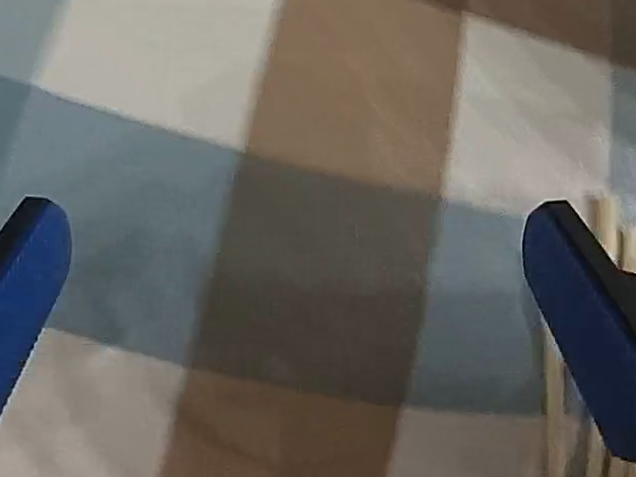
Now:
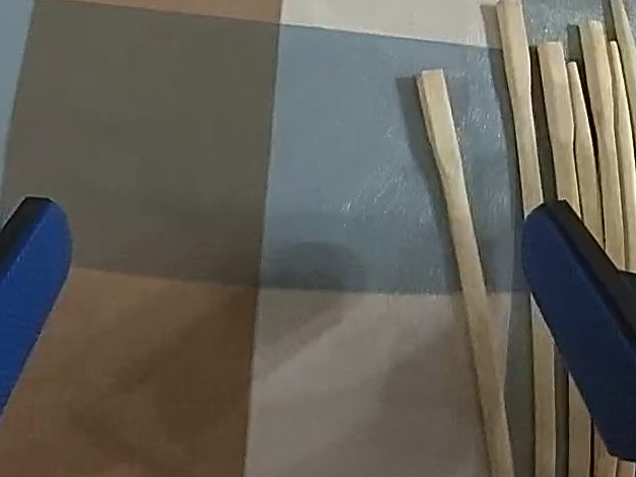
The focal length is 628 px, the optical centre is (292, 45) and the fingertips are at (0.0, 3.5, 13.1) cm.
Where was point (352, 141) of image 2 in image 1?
[484, 299]
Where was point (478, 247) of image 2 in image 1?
[563, 387]
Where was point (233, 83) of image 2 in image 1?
[401, 245]
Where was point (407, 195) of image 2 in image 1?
[517, 344]
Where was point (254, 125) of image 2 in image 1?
[413, 281]
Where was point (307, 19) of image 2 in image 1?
[462, 197]
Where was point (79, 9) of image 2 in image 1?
[280, 167]
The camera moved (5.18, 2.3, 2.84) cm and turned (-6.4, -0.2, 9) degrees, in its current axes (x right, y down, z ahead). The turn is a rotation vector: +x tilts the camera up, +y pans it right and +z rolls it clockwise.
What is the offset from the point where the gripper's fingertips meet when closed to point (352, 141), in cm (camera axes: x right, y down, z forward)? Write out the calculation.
Match in image 1: (484, 299)
Lens distortion: too large to triangulate
Depth by eye ~ 14.4 cm
Right of the camera = (x - centre x) * depth / focal length = (352 - 292) * 14.4 / 628 = 1.4 cm
Down from the camera = (y - centre y) * depth / focal length = (141 - 45) * 14.4 / 628 = 2.2 cm
Offset = (right, down, depth) - fingertips = (1.4, 2.2, 14.4) - (0.0, 3.5, 13.1) = (1.4, -1.3, 1.3) cm
If I closed now, would that point be between the fingertips? no
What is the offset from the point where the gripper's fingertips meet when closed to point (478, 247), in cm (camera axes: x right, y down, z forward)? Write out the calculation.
Match in image 1: (563, 387)
Lens distortion: too large to triangulate
Depth by eye ~ 14.1 cm
Right of the camera ~ 4.5 cm
Down from the camera ~ 4.8 cm
Offset = (right, down, depth) - fingertips = (4.5, 4.8, 14.1) - (0.0, 3.5, 13.1) = (4.5, 1.3, 1.0) cm
If I closed now, would that point be between the fingertips? maybe
